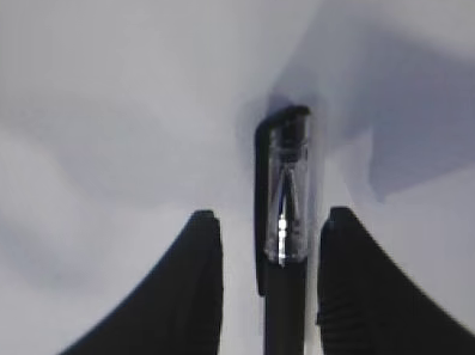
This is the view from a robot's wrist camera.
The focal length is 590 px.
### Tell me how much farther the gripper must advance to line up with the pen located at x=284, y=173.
1.7 centimetres

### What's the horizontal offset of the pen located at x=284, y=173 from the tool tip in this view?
Right 0.5 centimetres

